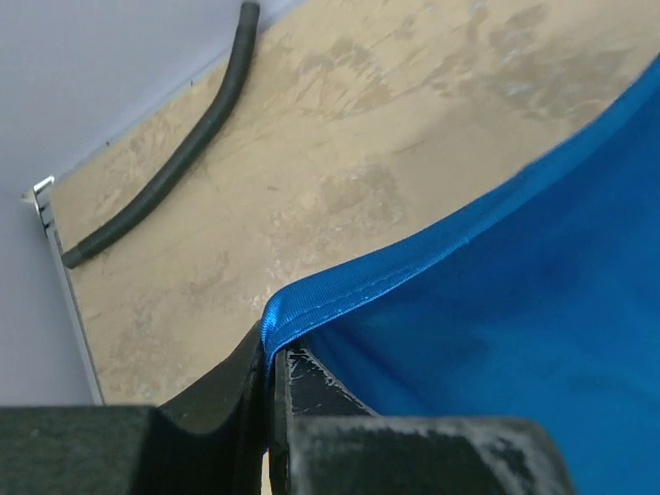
Operator: Camera-to-surface at (633, 40) range (centimeters)? Round it.
Robot: 41
Operator: What is the distance between the camera and the surface at (463, 176) (centimeters)? Round it.
Robot: 42
Operator: Estimate, in the real 3D scene, the distance from the surface at (383, 51) to the surface at (579, 20). Report lengths in centimeters. Round it.
Robot: 18
Operator: Measure the straight-line distance from the surface at (78, 421) to the surface at (224, 238). Report lengths in centimeters. Round it.
Robot: 46
Operator: Say the depth of the surface at (579, 20). Report lengths in centimeters. Round it.
Robot: 42
Operator: Find the difference in distance from the camera, the surface at (383, 51) versus the surface at (78, 421). Report lengths in centimeters. Round it.
Robot: 44
Operator: How far is the surface at (633, 40) away from the surface at (395, 79) (centimeters)? Round it.
Robot: 21
